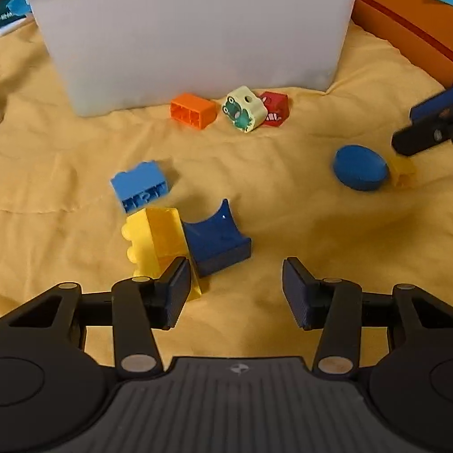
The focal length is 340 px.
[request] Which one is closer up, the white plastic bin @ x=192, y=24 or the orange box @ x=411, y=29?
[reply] The white plastic bin.
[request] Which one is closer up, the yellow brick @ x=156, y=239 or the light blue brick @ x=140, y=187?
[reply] The yellow brick.
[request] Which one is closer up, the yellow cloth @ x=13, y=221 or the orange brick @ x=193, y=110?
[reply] The yellow cloth.
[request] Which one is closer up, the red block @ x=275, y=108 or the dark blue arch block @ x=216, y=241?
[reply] The dark blue arch block.
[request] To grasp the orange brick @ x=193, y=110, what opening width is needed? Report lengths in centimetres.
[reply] 2.4 cm.
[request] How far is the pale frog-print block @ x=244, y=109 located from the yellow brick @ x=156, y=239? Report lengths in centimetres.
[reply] 12.5 cm.
